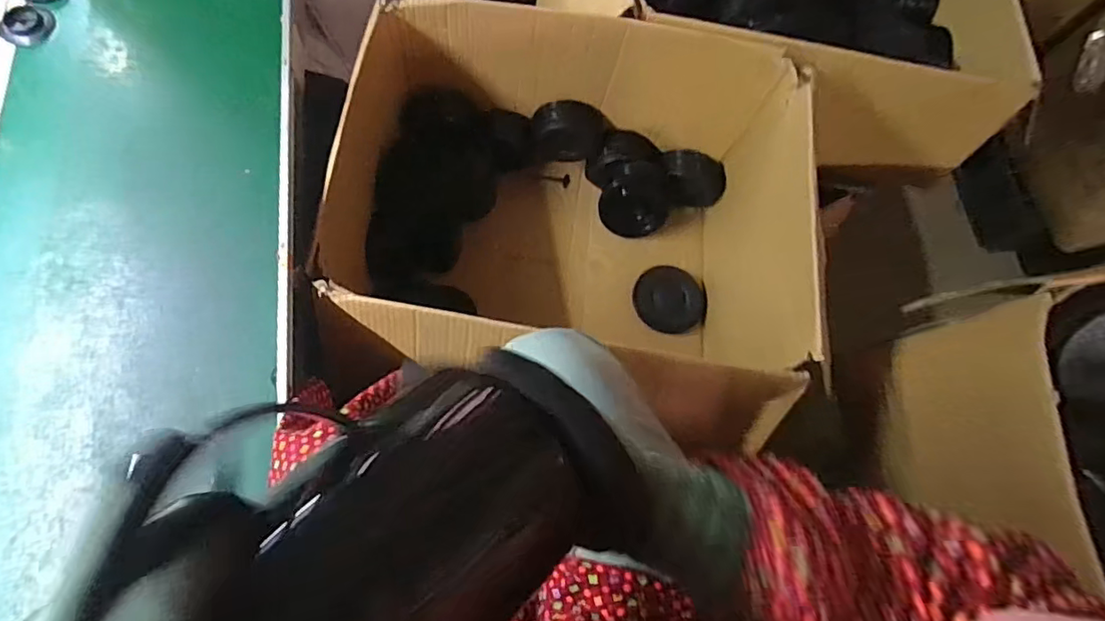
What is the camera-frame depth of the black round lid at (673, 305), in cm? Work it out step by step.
Edge pixels: (631, 300), (707, 300)
Actual span across the line of sight ≈ 13.7 cm
Apparent span = 707 - 631 = 76 px
Focal length ≈ 560 px
Depth = focal length × actual span / apparent span = 560 × 13.7 / 76 = 100.9 cm
